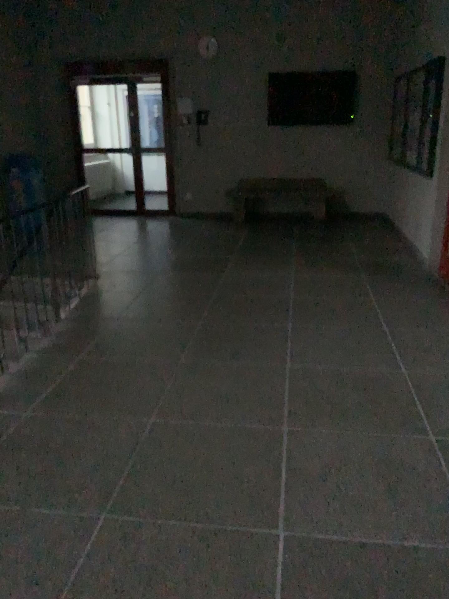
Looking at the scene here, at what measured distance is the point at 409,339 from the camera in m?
3.43

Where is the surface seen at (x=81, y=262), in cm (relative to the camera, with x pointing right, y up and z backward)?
(-127, 28, -452)

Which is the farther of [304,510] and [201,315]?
[201,315]

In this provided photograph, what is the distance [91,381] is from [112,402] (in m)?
0.30

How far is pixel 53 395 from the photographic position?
2.83m

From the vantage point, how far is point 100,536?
1858 millimetres

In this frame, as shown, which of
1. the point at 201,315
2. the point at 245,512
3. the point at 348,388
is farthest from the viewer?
the point at 201,315

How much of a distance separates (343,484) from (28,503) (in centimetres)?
129

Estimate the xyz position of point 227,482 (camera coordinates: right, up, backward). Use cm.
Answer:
(1, -80, -212)

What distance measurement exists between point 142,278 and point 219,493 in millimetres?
3085

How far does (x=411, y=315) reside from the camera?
3828mm

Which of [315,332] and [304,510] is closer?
[304,510]

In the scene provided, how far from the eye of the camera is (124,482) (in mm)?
2135

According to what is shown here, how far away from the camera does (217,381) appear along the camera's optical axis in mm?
2965

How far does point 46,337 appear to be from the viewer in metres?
3.65

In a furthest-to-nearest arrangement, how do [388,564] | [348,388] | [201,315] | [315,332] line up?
[201,315], [315,332], [348,388], [388,564]

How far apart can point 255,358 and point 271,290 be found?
136cm

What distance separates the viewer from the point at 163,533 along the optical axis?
6.10ft

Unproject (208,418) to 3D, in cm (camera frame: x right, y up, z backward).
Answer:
(-8, -65, -259)

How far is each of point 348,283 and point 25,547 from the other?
11.6 feet

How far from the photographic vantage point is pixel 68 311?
407 centimetres

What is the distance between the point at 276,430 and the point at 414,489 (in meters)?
0.68
